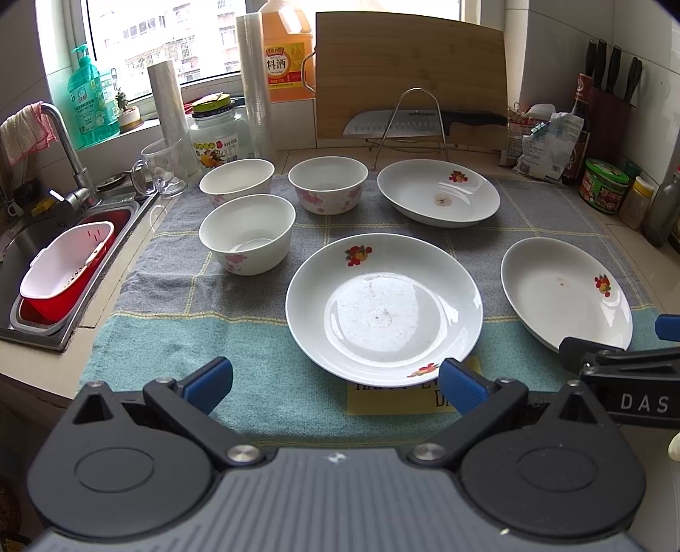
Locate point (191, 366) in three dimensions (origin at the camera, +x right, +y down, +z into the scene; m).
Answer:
(-0.131, 0.074, 0.260)

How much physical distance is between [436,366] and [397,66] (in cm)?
48.5

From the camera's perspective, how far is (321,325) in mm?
285

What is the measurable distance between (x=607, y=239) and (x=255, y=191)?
0.562m

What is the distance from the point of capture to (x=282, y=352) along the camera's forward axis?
0.906 ft

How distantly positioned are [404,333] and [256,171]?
0.334m

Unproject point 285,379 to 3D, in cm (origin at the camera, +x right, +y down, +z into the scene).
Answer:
(-4.3, 8.0, 25.6)

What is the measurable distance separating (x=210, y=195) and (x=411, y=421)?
0.361 meters

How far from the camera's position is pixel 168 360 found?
26.9cm

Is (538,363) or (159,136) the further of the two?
(159,136)

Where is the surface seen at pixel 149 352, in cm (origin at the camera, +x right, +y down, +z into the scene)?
(-18.8, 6.8, 27.5)

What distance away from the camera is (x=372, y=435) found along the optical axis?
0.220 meters

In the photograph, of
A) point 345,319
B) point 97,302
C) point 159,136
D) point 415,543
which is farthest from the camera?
point 159,136

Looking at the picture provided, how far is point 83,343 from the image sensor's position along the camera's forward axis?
28.7cm

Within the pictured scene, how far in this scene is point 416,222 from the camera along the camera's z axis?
407 mm

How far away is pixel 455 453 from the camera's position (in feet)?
0.191

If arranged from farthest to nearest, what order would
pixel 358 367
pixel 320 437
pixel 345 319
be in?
pixel 345 319, pixel 358 367, pixel 320 437

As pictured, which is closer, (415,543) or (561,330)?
(415,543)

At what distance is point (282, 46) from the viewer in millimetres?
457

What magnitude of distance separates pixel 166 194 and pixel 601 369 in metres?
0.614

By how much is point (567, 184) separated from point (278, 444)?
0.686m

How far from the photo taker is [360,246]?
33.8 cm
